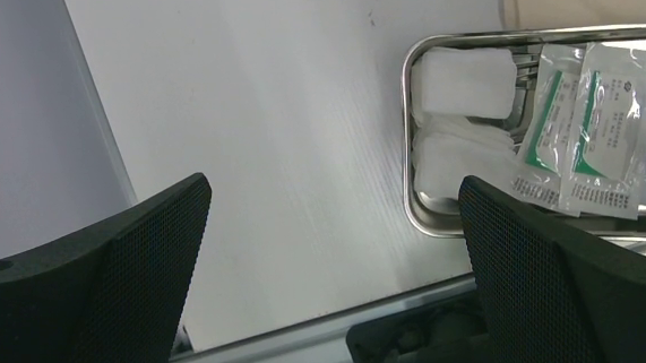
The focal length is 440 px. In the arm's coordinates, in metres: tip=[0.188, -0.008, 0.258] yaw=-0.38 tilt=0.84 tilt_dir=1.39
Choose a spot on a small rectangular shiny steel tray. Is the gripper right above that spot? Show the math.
Small rectangular shiny steel tray: at (433, 215)
Going straight down, the gripper lands at: (397, 134)
Error right in the picture ~ 0.033 m
Error up in the picture ~ -0.064 m
Picture right, in the arm's axes = (cos(yaw), sin(yaw)) = (cos(-0.38), sin(-0.38)) = (0.929, -0.371)
Picture up, in the arm's axes = (-sin(yaw), cos(yaw)) = (0.371, 0.929)
Move = error right * picture right + error up * picture up = 0.033 * (0.929, -0.371) + (-0.064) * (0.371, 0.929) = (0.007, -0.072) m
Target = tip + move = (0.188, -0.008) + (0.007, -0.072) = (0.195, -0.080) m
Distance to move = sqrt(0.007**2 + (-0.072)**2) = 0.072 m
Lined up (within 0.02 m)? 0.072 >= 0.02, so no
